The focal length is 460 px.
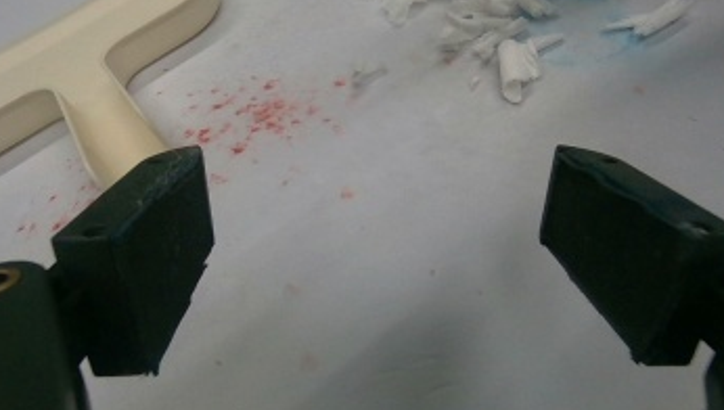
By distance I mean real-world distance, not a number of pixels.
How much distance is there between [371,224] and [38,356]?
0.107m

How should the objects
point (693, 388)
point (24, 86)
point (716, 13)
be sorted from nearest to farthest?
point (693, 388) → point (716, 13) → point (24, 86)

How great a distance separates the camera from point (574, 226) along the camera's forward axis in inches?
3.67

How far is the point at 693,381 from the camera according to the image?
0.111 m

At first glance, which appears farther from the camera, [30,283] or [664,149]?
[664,149]

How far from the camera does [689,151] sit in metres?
0.145

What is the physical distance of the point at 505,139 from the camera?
161mm

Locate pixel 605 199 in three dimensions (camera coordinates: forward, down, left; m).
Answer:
(0.084, -0.001, -0.045)

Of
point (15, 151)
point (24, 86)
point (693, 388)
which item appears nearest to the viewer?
point (693, 388)

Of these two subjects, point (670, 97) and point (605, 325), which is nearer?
point (605, 325)

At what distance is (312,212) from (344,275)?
0.090 feet

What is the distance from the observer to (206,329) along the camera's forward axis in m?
0.141

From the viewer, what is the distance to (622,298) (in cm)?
8.1

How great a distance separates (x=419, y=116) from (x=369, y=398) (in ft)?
0.337

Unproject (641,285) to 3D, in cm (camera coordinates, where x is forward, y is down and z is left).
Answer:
(7.7, 1.4, -4.7)

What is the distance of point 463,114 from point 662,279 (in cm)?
10.9

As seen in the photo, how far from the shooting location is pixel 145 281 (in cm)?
7.6

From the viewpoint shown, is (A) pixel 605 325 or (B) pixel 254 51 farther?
(B) pixel 254 51

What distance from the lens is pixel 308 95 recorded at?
19.2 centimetres

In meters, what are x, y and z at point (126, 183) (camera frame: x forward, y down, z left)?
(0.086, -0.004, 0.045)

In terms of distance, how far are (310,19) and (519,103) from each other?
114mm

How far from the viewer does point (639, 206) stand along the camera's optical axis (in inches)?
2.99

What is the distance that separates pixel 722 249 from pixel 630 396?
0.199ft
